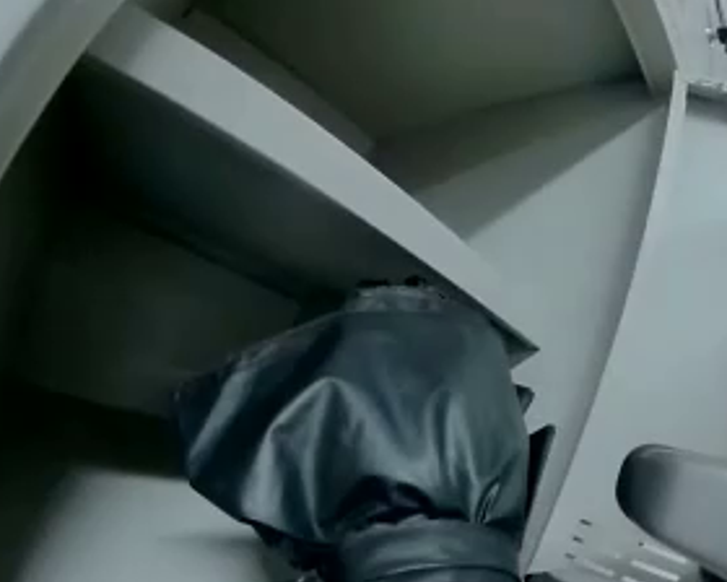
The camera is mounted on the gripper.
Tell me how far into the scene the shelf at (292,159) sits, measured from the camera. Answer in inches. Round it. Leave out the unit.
6
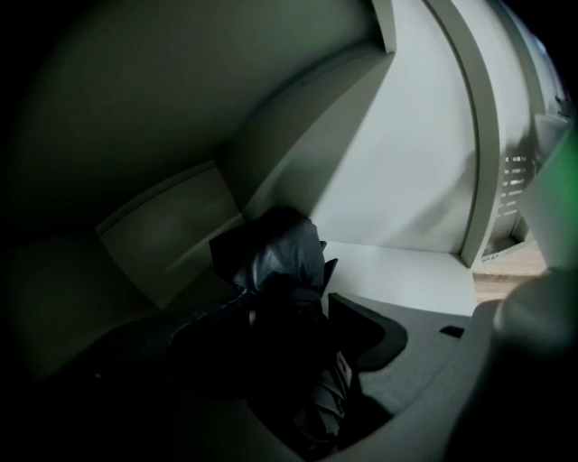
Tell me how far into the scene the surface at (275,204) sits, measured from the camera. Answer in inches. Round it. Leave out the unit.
9
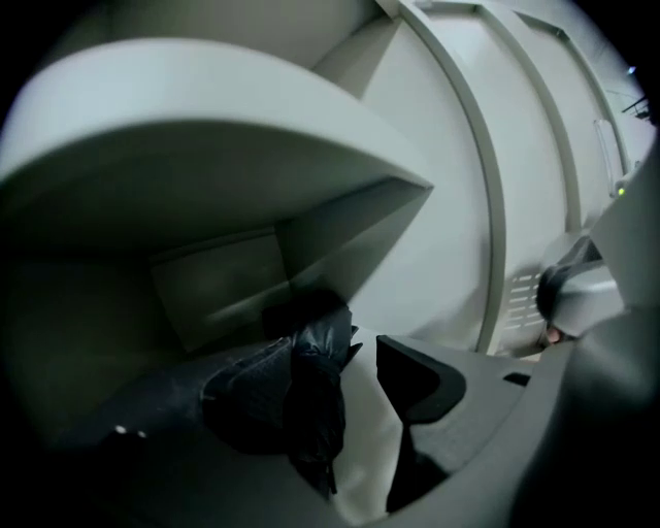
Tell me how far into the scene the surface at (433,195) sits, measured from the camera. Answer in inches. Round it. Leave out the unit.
5
